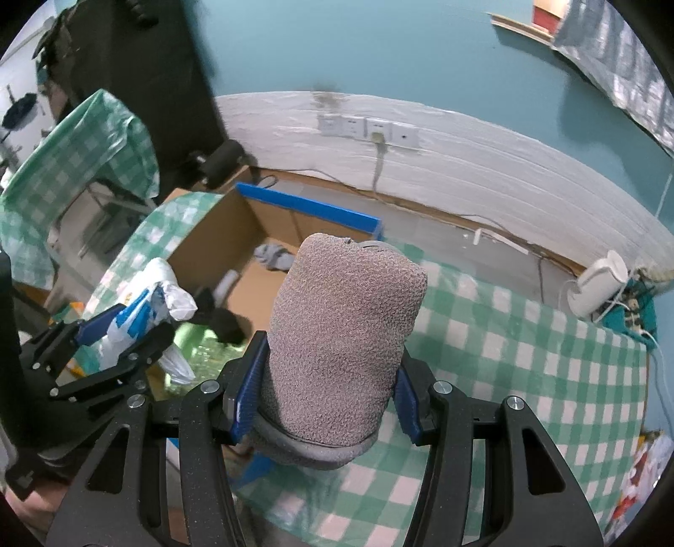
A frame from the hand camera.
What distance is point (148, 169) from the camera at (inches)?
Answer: 22.2 inches.
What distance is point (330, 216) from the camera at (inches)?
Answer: 12.1 inches.
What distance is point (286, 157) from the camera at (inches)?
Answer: 39.8 inches.
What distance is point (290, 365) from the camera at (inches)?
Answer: 3.5 inches.
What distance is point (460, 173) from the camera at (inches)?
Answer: 28.0 inches.
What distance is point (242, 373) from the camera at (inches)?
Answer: 3.2 inches.
